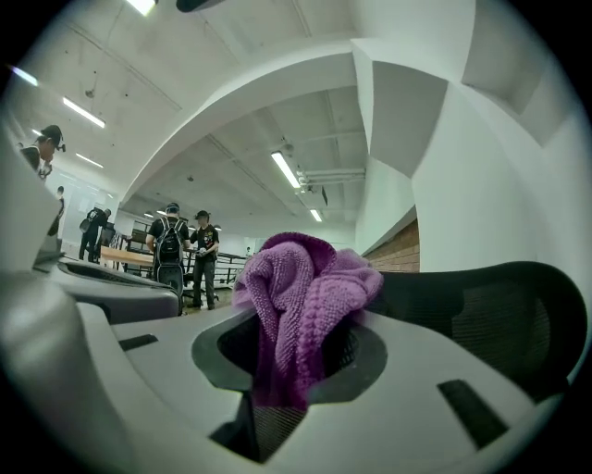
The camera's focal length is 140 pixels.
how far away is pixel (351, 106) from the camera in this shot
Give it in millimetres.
Maybe 1435 mm.
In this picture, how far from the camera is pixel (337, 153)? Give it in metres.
Depth: 2.459 m.
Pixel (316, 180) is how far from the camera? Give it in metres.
Estimated at 2.862 m.
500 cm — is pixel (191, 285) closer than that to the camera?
yes
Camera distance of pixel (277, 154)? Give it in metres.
That's 2.278 m.
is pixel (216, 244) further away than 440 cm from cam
no
